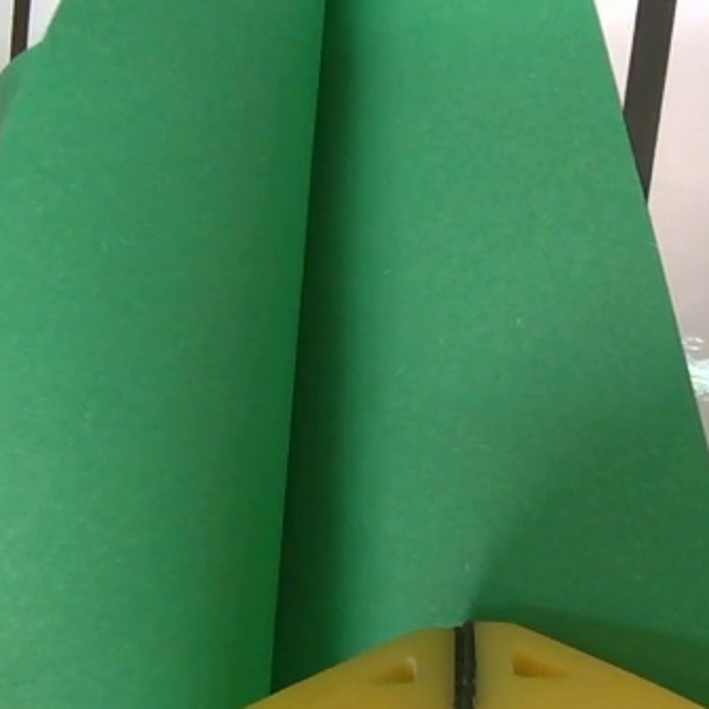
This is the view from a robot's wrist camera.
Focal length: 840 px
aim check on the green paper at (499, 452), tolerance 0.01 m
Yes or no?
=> no
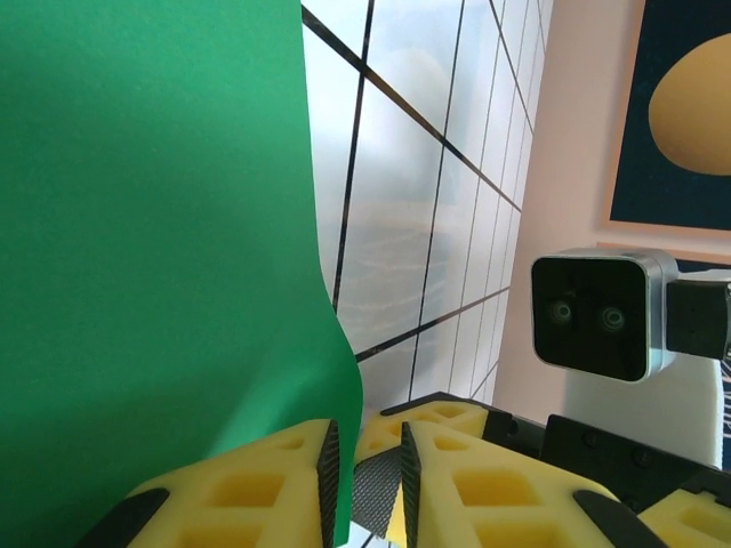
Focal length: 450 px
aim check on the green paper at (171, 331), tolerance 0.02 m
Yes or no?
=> no
